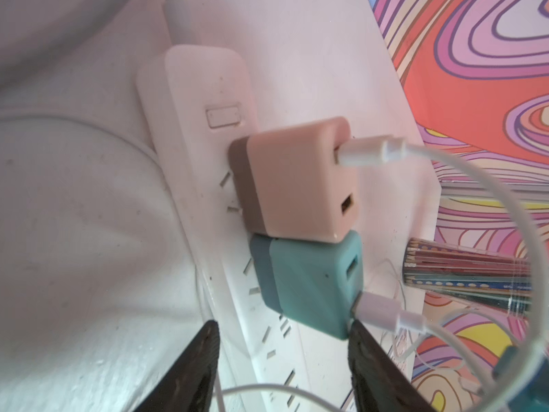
where is the pink charger relative to the camera? answer as x, y, z in centimetres, using x forward, y left, z up.
=> (8.2, -0.7, 0.7)
From the gripper camera's point of view, where exactly is the strip? Please answer with x, y, z in centimetres using the axes x forward, y left, z up.
=> (9.1, 3.2, 2.3)
